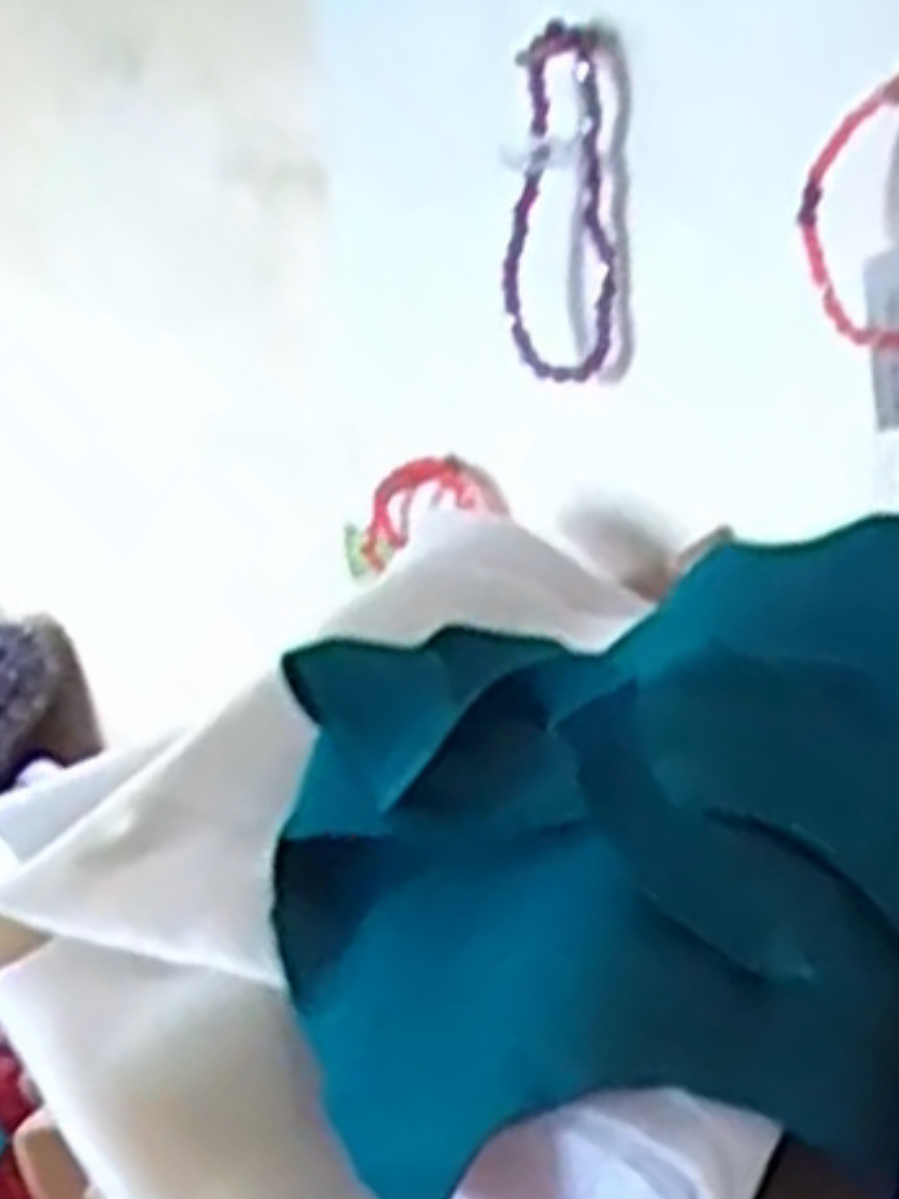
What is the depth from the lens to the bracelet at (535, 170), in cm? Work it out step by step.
Opposite edges: (564, 19), (561, 385)
True span across the view: about 13.1 cm
Apparent span = sqrt((564 - 561)^2 + (385 - 19)^2) = 366 px
Focal length: about 1870 px
Distance from the camera = focal length * true span / apparent span = 1870 * 13.1 / 366 = 66.9 cm
